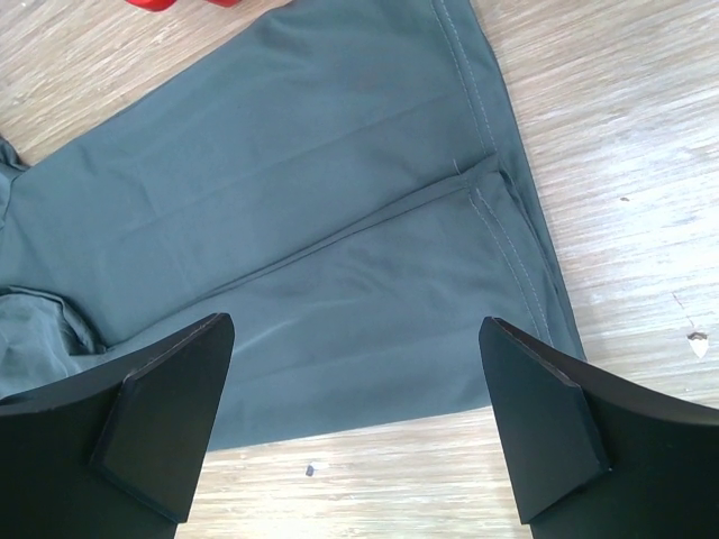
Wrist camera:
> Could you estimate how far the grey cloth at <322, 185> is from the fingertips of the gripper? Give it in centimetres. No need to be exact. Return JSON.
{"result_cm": 16}
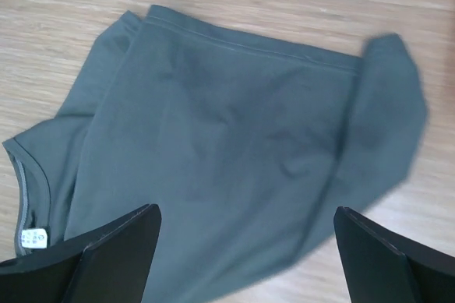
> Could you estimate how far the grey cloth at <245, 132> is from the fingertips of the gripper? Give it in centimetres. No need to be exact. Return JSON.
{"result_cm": 19}
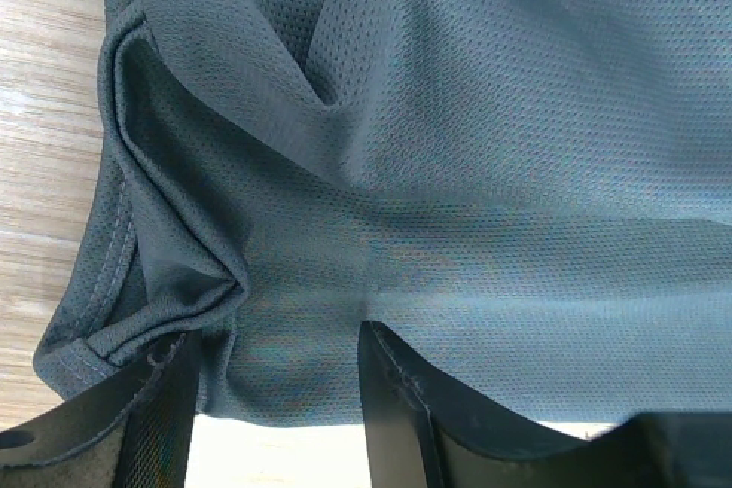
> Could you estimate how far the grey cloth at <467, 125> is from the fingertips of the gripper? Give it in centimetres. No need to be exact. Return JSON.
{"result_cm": 7}
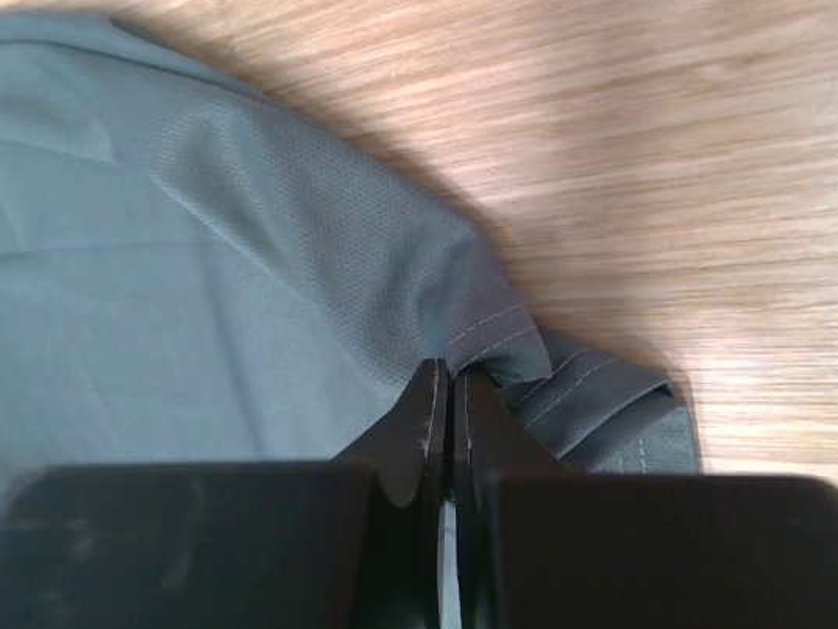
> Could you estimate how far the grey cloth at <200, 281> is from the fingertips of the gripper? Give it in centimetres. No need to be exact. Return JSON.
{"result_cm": 11}
